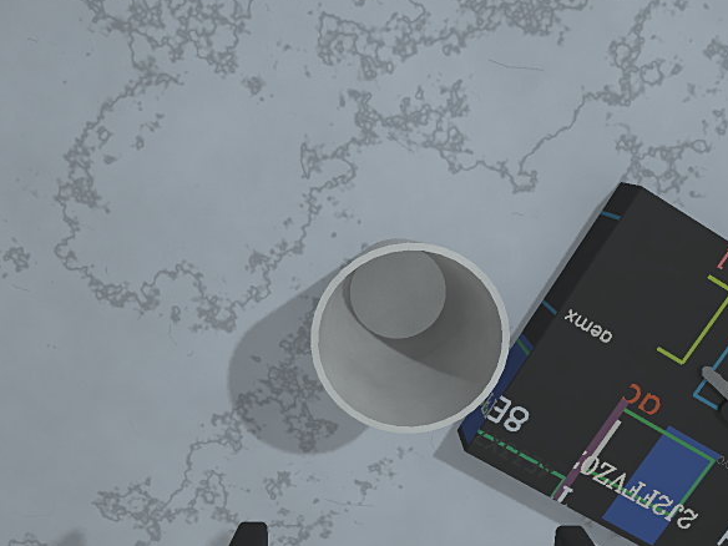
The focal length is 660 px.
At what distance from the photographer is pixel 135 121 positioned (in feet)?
1.089

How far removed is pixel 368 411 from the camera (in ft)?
0.912

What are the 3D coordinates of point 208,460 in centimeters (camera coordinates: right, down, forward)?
(-8.7, 10.5, 37.1)

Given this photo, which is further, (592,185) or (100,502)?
(100,502)

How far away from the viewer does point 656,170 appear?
13.37 inches

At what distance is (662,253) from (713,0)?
127mm

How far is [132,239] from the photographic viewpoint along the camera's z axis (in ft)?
1.129

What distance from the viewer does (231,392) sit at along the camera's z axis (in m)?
0.362

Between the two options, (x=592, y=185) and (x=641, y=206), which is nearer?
(x=641, y=206)

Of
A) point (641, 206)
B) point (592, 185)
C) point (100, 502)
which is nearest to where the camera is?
point (641, 206)

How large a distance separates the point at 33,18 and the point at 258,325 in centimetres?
18.6

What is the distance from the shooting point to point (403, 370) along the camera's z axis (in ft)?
1.049

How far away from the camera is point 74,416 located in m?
0.364

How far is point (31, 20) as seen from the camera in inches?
12.65

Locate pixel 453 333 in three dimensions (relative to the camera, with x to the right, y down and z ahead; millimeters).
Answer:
(44, 30, 324)

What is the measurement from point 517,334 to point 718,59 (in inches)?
6.76

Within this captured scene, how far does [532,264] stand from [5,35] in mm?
286
